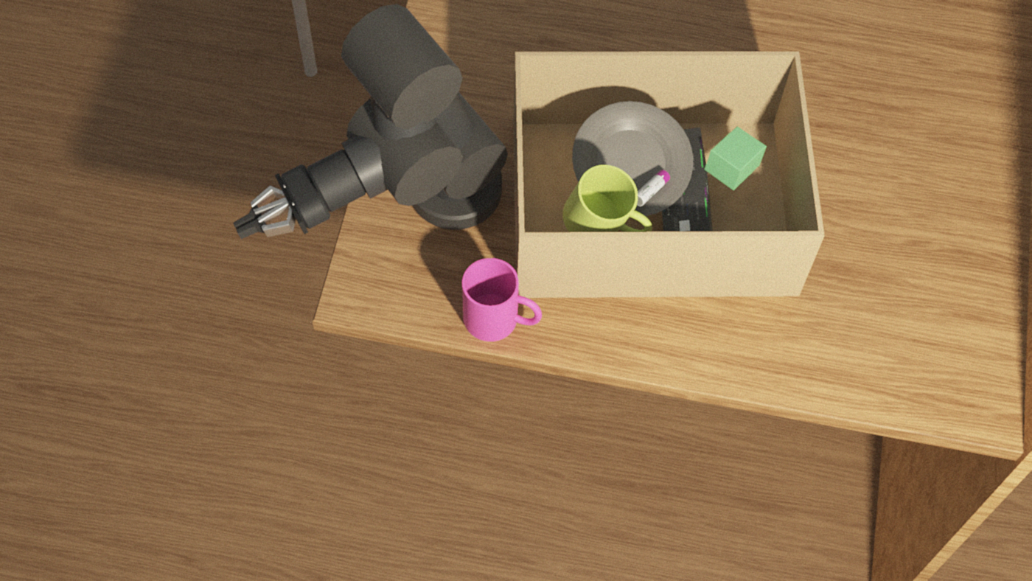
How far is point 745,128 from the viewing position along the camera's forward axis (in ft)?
7.06

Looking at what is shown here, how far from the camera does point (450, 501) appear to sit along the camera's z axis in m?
2.79

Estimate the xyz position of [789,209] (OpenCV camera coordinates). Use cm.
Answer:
(39.3, -11.7, 205.4)

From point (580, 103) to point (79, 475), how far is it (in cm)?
134.0

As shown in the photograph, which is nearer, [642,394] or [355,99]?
[642,394]

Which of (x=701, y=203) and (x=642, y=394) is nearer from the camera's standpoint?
(x=701, y=203)

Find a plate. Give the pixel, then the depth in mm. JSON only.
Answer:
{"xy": [636, 149], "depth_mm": 2002}

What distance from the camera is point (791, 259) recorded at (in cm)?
192.9

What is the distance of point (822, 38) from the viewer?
88.15 inches

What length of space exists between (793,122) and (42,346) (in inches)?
65.97

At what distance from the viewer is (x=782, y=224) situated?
2.07m

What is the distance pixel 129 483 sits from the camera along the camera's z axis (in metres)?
2.79

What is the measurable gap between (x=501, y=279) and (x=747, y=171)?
37.5cm

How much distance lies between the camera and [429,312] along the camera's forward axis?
78.65 inches

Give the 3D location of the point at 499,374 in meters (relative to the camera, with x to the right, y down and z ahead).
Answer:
(-0.034, 0.173, 2.920)

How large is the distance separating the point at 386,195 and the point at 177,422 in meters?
1.00

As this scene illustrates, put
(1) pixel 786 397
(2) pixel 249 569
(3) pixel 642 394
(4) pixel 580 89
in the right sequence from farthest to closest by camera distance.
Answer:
(3) pixel 642 394 → (2) pixel 249 569 → (4) pixel 580 89 → (1) pixel 786 397

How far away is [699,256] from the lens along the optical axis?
75.41 inches
